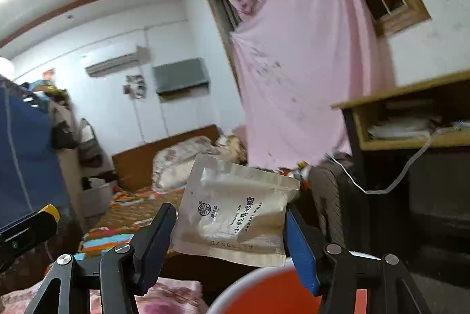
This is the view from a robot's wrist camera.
Operator: How wide do my fingers need to spread to hold the cream packet @ (x=231, y=208), in mm?
Robot: 58 millimetres
Operator: The cream packet @ (x=231, y=208) or the pink sheet @ (x=306, y=50): which one is farther away from the camera?
Robot: The pink sheet
